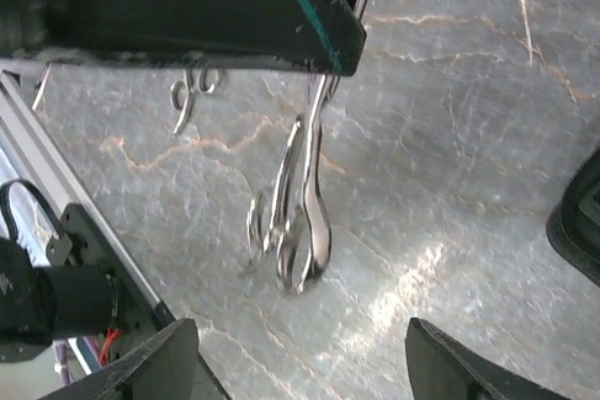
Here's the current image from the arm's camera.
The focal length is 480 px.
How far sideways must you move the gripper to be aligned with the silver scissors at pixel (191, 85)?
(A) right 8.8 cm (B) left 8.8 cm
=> (B)
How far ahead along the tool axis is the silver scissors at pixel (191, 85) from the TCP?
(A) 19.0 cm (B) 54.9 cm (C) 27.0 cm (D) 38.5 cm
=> (C)
